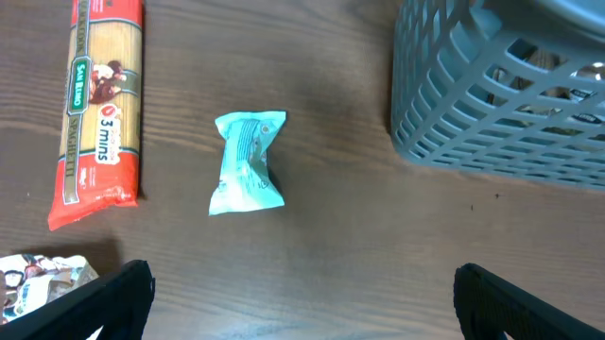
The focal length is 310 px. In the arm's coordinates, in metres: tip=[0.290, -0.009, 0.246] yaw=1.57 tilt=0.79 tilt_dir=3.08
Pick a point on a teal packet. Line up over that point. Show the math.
Teal packet: pixel (247, 193)
Going straight down, the gripper lands at: (287, 276)
Offset right in the picture ~ -0.045 m
Offset up in the picture ~ 0.083 m
Picture right, in the arm's axes = (cos(yaw), sin(yaw)) = (cos(1.57), sin(1.57)) = (0.001, 1.000)
Picture up, in the arm's axes = (-sin(yaw), cos(yaw)) = (-1.000, 0.001)
Move = offset right * picture right + offset up * picture up = -0.045 * (0.001, 1.000) + 0.083 * (-1.000, 0.001) = (-0.083, -0.045) m
Goal = tip + move = (0.290, -0.009) + (-0.083, -0.045) = (0.207, -0.054) m
Distance to move = sqrt((-0.083)**2 + (-0.045)**2) = 0.094 m
Already lined up (within 0.02 m)? 0.094 >= 0.02, so no
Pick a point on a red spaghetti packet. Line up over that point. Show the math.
Red spaghetti packet: pixel (97, 166)
Going straight down, the gripper lands at: (287, 276)
Offset right in the picture ~ -0.209 m
Offset up in the picture ~ 0.110 m
Picture right, in the arm's axes = (cos(yaw), sin(yaw)) = (cos(1.57), sin(1.57)) = (0.001, 1.000)
Picture up, in the arm's axes = (-sin(yaw), cos(yaw)) = (-1.000, 0.001)
Move = offset right * picture right + offset up * picture up = -0.209 * (0.001, 1.000) + 0.110 * (-1.000, 0.001) = (-0.110, -0.209) m
Goal = tip + move = (0.290, -0.009) + (-0.110, -0.209) = (0.180, -0.218) m
Distance to move = sqrt((-0.110)**2 + (-0.209)**2) = 0.236 m
Already lined up (within 0.02 m)? 0.236 >= 0.02, so no
